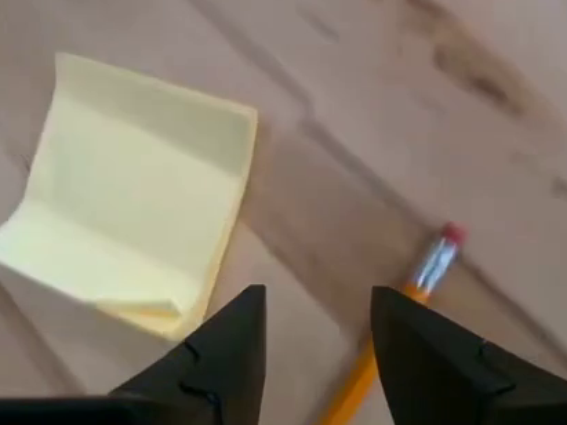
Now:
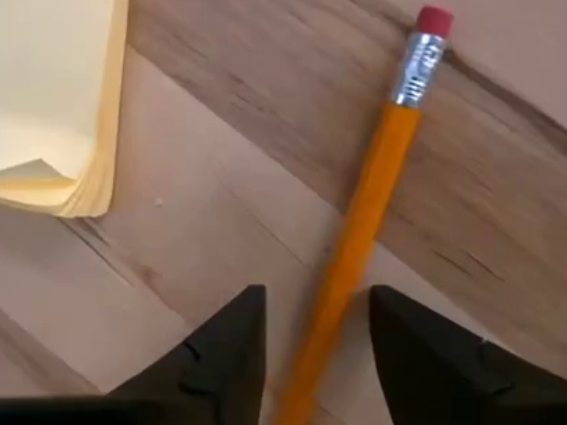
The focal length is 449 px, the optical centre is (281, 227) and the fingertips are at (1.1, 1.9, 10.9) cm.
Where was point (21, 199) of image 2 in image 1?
[143, 323]
